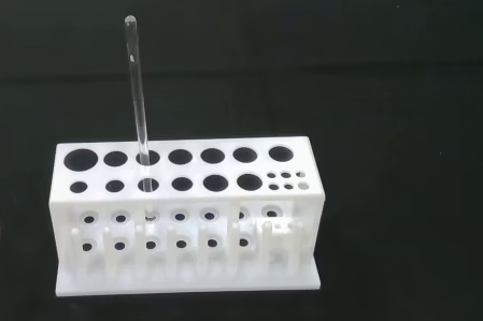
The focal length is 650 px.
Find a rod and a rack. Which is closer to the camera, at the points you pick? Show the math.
Rod: pixel (138, 92), depth ≈ 50.8 cm
Rack: pixel (183, 265), depth ≈ 58.6 cm
Depths: 50.8 < 58.6
Closer to the camera: rod
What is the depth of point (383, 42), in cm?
85.1
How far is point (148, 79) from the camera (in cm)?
80.0
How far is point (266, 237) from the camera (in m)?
0.554
